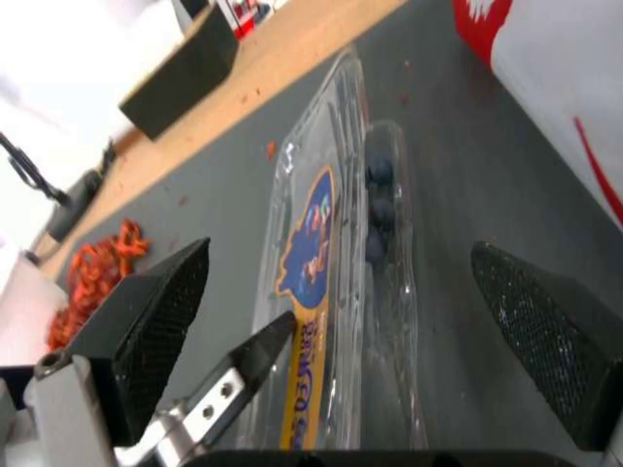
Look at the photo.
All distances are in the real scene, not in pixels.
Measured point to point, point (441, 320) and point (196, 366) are 219 mm apart.
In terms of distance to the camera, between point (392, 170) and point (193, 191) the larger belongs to point (193, 191).
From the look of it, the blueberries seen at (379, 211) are 230 mm from the camera.
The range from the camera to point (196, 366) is 289 mm.
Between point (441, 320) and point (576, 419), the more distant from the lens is point (441, 320).
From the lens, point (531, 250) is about 171 mm away.
